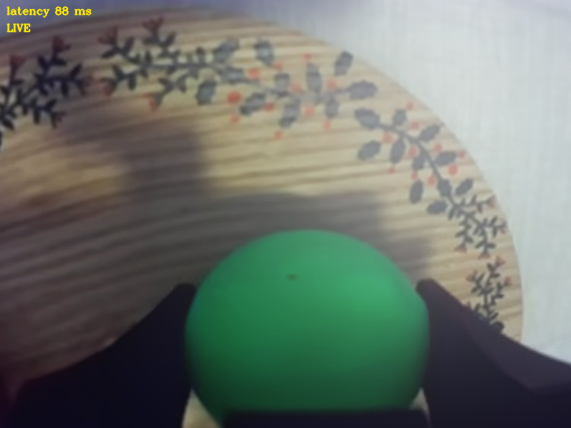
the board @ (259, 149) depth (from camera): 5.2 in
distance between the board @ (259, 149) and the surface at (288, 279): 1.8 in
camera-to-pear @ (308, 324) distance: 3.9 in
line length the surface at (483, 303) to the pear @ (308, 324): 4.2 in
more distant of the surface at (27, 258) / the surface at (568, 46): The surface at (568, 46)
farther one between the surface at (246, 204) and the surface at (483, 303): The surface at (483, 303)
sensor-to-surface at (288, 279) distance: 4.1 in
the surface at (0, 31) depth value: 4.4 in
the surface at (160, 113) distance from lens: 4.8 in
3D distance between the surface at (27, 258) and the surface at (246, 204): 3.0 in
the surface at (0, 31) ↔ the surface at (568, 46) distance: 9.3 in
